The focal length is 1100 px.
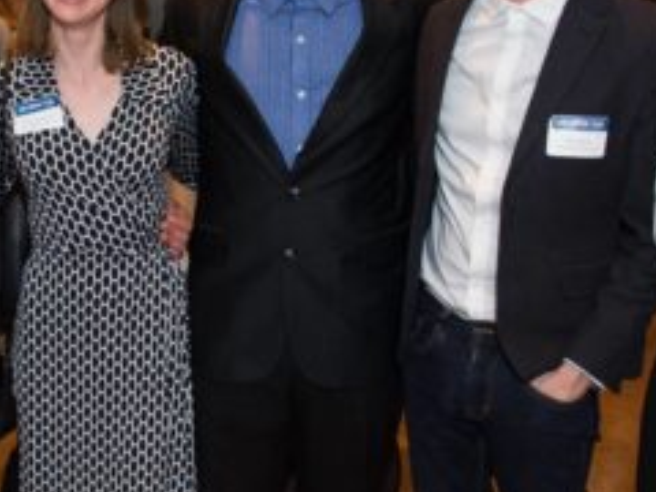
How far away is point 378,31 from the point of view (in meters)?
2.22

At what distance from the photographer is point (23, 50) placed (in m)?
2.14

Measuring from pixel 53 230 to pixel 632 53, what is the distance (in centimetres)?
111

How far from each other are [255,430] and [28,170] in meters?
0.70

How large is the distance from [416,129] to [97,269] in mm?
689

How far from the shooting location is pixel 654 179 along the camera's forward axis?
2.06 metres

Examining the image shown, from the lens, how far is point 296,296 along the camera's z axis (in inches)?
86.3

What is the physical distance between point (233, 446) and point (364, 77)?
79 centimetres

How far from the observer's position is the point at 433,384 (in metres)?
2.24

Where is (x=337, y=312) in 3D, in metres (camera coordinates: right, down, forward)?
(0.01, 0.13, 2.21)

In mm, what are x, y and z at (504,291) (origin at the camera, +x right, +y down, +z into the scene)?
(312, 79, 2095)

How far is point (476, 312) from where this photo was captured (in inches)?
85.1

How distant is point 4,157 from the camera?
7.16ft

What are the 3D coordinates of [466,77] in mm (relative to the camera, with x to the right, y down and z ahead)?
(255, -319, 2145)

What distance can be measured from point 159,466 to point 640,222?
1009 millimetres

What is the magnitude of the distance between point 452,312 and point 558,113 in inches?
17.0

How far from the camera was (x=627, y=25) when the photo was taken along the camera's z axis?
207 cm

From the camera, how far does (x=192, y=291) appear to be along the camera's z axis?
7.39ft
